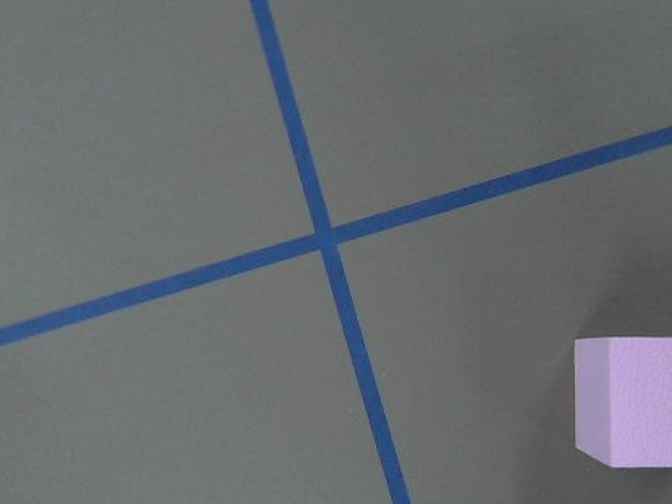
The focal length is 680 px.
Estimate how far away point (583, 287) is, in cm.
38.7
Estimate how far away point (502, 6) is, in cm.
39.3
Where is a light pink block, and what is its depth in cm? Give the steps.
Location: (655, 397)
Opposite edges: (657, 338), (657, 466)
Apparent size = 466 - 338 = 128 px
True size ≈ 6.0 cm
Depth = focal length × true size / apparent size = 680 × 6.0 / 128 = 31.9 cm
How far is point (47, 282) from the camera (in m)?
0.394
